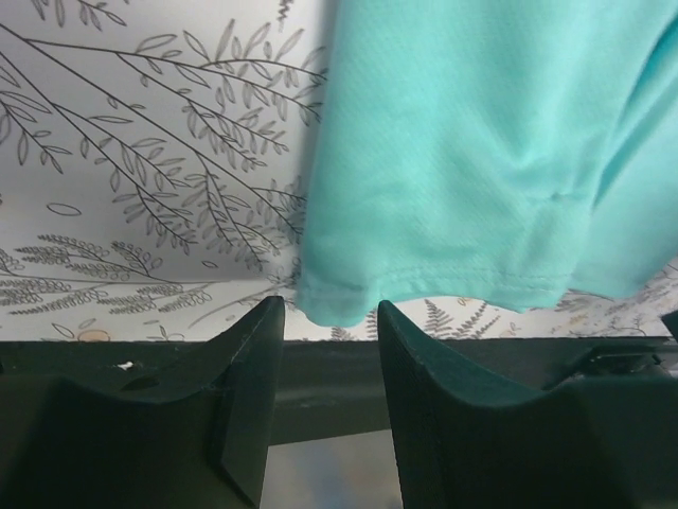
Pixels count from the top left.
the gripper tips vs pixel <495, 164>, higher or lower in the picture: lower
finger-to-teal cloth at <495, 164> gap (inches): 3.0
